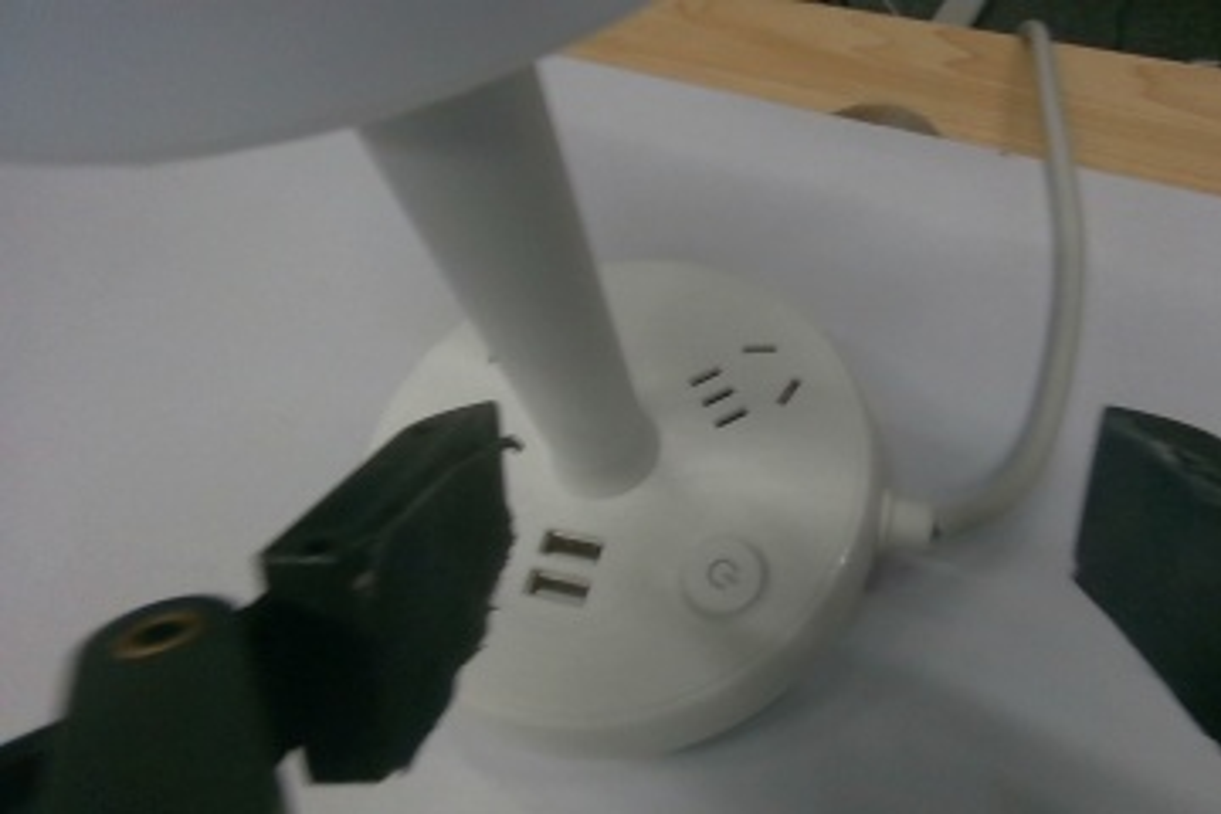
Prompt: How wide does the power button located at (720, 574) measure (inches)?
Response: 0.6 inches.

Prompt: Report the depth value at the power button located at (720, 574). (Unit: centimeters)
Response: 14.3 centimeters.

